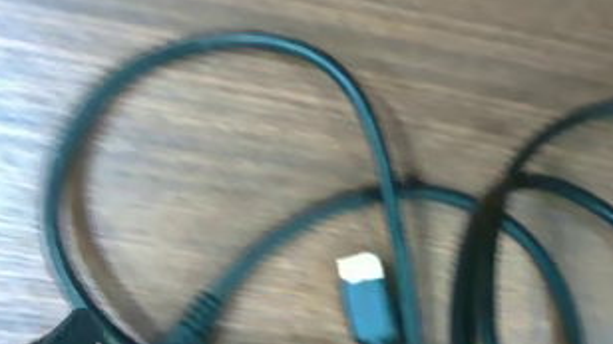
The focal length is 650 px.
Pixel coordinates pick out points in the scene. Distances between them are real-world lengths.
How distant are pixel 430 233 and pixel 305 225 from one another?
42 millimetres

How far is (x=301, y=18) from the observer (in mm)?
227

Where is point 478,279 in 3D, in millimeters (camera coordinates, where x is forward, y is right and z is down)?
(204, 55, 35)

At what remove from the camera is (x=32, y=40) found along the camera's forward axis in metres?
0.223

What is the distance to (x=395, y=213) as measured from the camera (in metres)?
0.214

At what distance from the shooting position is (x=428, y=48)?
0.227m

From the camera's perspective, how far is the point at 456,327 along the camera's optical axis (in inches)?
8.04

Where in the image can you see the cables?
(381, 199)

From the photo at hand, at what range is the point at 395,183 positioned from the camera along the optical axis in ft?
0.709

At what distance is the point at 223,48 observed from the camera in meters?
0.224

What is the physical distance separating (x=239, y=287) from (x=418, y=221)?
6.2 centimetres

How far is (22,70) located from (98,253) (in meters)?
0.064

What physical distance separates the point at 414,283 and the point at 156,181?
9.0 centimetres

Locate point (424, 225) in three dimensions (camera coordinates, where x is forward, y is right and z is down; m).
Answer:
(0.219, 0.041, 0.018)

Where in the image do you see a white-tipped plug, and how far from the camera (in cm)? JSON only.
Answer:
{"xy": [363, 275], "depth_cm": 20.7}

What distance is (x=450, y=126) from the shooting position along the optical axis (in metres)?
0.223
